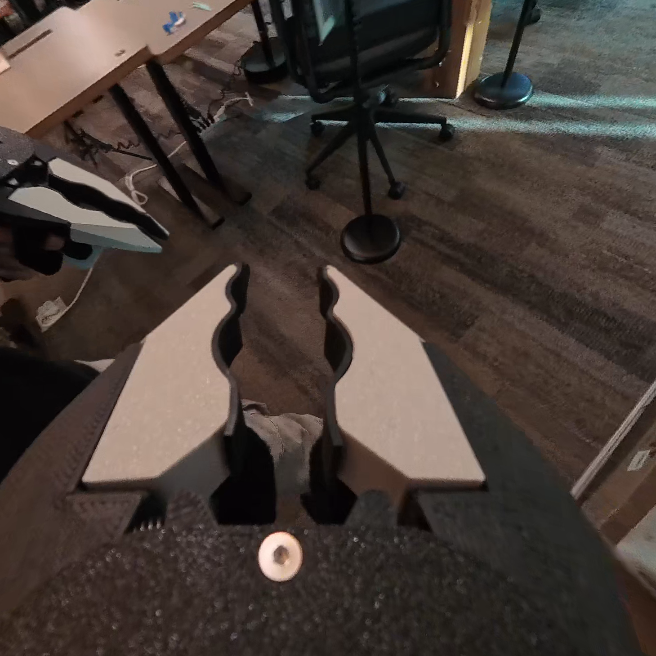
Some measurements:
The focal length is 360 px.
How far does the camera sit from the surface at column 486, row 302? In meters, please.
1.34
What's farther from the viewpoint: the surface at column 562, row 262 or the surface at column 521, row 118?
surface at column 521, row 118
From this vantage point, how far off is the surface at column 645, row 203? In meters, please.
1.40
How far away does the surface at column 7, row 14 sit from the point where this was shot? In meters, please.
1.79
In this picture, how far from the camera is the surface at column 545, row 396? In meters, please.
1.18
